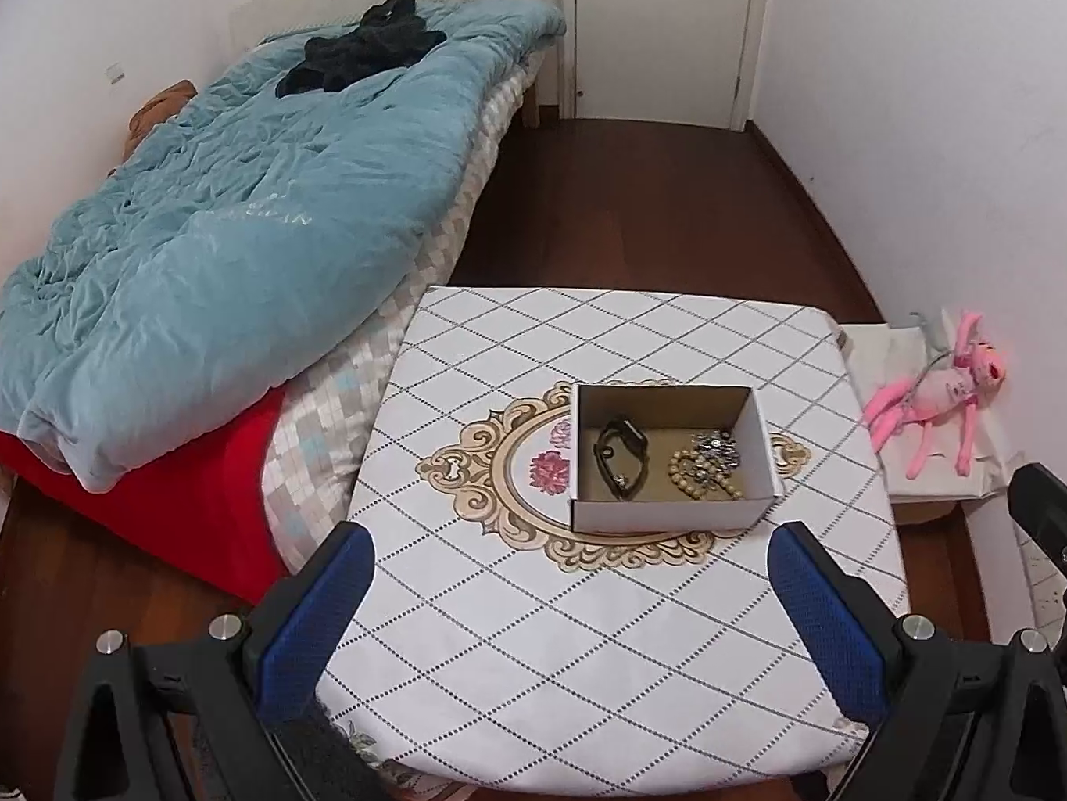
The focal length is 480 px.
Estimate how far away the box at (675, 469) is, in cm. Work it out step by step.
True span ≈ 13.8 cm
Edge pixels: (675, 531), (676, 384)
Apparent span = sqrt((676 - 675)^2 + (531 - 384)^2) = 147 px
Depth = focal length * true span / apparent span = 480 * 13.8 / 147 = 45.1 cm
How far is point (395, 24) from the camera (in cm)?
115.2
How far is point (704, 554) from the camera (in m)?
0.412
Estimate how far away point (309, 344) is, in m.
0.463
